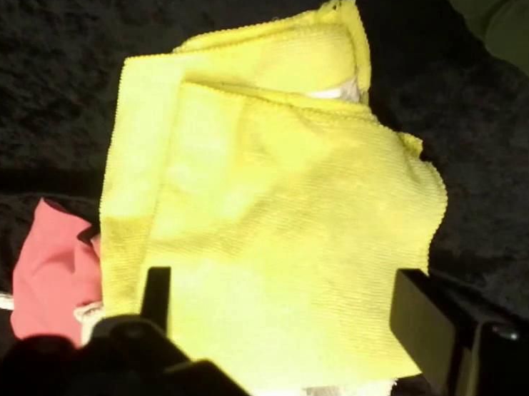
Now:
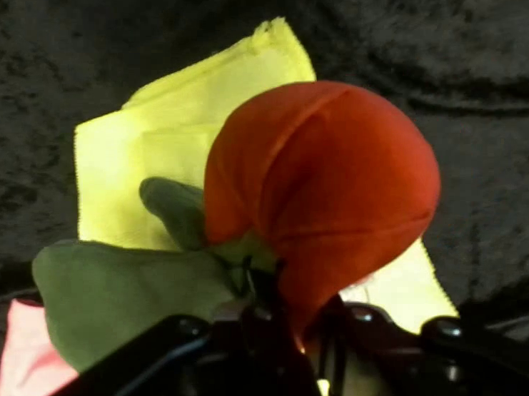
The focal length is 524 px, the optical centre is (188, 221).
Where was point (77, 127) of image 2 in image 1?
[127, 59]
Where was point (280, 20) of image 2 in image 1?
[350, 1]
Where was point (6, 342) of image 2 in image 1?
[29, 232]
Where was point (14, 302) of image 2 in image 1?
[42, 201]
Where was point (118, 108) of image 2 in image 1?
[169, 51]
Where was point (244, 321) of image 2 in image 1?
on the gripper
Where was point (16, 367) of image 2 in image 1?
[33, 257]
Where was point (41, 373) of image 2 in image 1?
[50, 268]
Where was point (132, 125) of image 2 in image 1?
[177, 70]
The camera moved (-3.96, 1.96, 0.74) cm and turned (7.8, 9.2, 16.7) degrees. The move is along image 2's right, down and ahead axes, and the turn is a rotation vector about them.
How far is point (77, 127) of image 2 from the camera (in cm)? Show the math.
Same point in image 1: (127, 59)
Lens distortion: small
With the camera's turn undone = (127, 59) rotated by (-7.8, -9.2, -16.7) degrees = (9, 166)
Parallax in x = 9 - 77 = -68 px
Pixels from centre = 9 - 188 = -179 px
Depth = (focal length * move right - pixels from centre * move ahead) / parallax = (524 * (-3.96) - (-179) * 0.74) / (-68) = (-2075.04 - (-132.46)) / (-68) = -1942.58 / (-68) = 28.6 cm
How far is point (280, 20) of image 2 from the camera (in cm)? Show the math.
Same point in image 1: (350, 1)
Lens distortion: small
With the camera's turn undone = (350, 1) rotated by (-7.8, -9.2, -16.7) degrees = (203, 62)
Parallax in x = 203 - 280 = -77 px
Pixels from centre = 203 - 188 = 15 px
Depth = (focal length * move right - pixels from centre * move ahead) / parallax = (524 * (-3.96) - 15 * 0.74) / (-77) = (-2075.04 - 11.1) / (-77) = -2086.14 / (-77) = 27.1 cm
